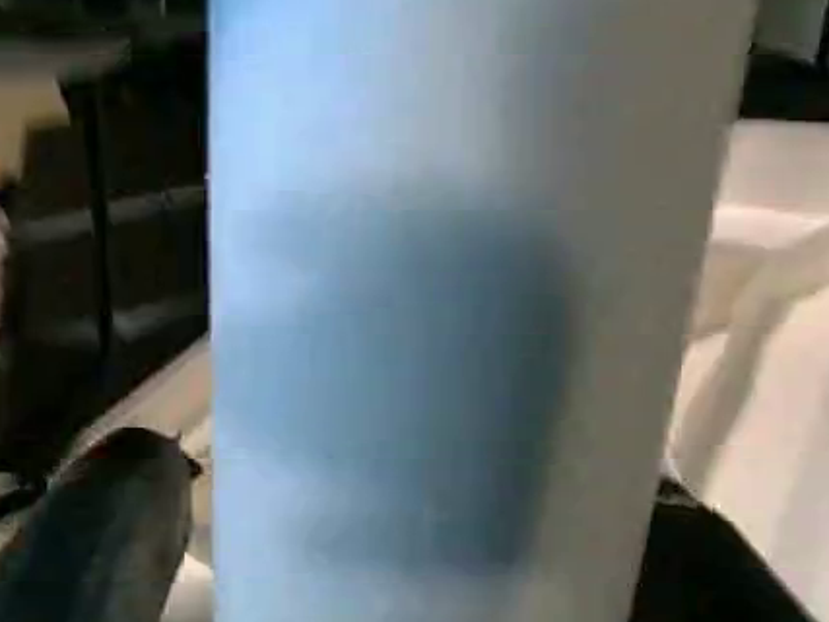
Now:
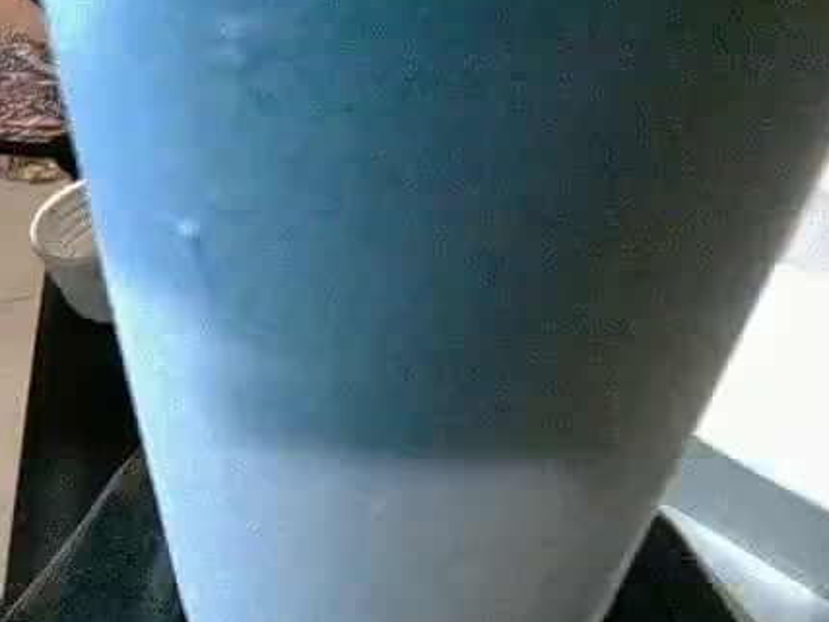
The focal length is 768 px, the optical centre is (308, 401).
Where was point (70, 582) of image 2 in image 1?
on the gripper
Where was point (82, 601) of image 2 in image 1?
on the gripper
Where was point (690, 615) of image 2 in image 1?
on the gripper
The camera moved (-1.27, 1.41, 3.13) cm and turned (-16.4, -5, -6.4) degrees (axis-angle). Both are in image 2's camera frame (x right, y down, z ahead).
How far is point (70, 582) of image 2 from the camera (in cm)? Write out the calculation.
In image 1: it moves with the camera, so can't triangulate
Depth by eye ≈ 7.2 cm
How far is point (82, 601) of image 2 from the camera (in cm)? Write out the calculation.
In image 1: it moves with the camera, so can't triangulate
Depth by eye ≈ 6.9 cm
